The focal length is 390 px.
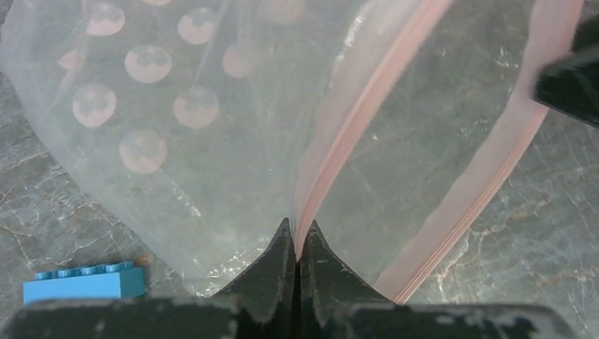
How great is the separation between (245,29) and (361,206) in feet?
0.491

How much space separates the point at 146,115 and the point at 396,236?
0.192 meters

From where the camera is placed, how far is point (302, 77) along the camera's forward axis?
0.279 meters

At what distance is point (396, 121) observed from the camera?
0.270 m

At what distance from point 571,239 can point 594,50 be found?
0.189m

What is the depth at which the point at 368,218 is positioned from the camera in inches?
10.37

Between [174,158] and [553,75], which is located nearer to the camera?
[553,75]

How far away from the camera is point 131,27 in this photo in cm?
28.3

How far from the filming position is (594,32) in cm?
12.7

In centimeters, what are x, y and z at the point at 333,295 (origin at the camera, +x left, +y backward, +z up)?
(-0.7, -8.0, -2.6)

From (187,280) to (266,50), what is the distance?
17.0cm

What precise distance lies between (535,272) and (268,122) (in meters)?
0.206

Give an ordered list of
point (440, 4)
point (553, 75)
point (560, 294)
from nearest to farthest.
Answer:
1. point (553, 75)
2. point (560, 294)
3. point (440, 4)

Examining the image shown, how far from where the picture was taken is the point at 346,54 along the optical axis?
0.279 m

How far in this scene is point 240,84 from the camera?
276 millimetres

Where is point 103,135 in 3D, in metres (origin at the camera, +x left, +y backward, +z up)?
(0.138, -0.275, 0.024)

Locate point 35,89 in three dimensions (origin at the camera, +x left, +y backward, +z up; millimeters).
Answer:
(195, -289, 59)

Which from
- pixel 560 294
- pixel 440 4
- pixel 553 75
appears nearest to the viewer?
pixel 553 75

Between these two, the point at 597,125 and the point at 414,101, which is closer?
the point at 597,125

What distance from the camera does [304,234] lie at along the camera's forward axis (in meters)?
0.128

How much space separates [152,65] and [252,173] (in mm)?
105

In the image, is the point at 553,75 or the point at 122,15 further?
the point at 122,15

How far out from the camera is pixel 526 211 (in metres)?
0.257
